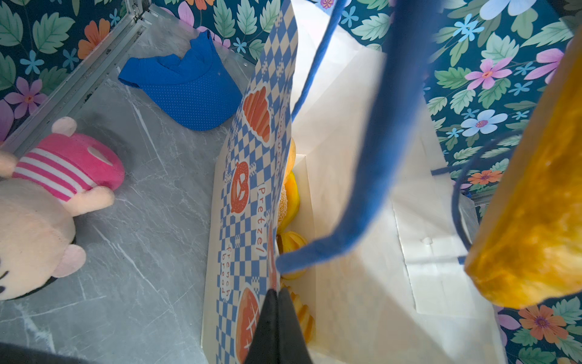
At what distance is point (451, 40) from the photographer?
402 mm

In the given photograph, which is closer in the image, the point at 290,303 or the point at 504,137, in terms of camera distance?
the point at 290,303

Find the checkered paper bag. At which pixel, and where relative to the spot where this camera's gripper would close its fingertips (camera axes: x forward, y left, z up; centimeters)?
(252, 220), offset (8.0, 2.4, 2.1)

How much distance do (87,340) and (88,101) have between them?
12.84 inches

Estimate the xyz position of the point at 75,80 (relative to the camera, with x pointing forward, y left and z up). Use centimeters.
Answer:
(33.6, 34.2, 15.9)

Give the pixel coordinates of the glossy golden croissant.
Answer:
(536, 204)

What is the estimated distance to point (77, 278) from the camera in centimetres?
25.5

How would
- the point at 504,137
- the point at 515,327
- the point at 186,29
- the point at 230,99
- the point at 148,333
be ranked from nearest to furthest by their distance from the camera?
the point at 148,333 < the point at 230,99 < the point at 186,29 < the point at 504,137 < the point at 515,327

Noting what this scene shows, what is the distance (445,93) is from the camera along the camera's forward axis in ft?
1.61

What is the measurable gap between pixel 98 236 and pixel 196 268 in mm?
136

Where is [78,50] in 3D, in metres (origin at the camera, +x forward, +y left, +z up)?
(0.353, 0.354, 0.218)

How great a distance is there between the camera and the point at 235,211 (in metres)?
0.21

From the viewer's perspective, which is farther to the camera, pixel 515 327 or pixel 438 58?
pixel 515 327

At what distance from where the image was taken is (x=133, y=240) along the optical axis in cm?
29.1

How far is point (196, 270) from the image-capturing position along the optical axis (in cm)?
31.2

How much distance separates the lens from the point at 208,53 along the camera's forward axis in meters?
0.41

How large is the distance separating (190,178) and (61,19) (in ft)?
1.01

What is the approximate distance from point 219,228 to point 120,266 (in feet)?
0.50

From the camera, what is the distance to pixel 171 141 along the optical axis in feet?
1.18
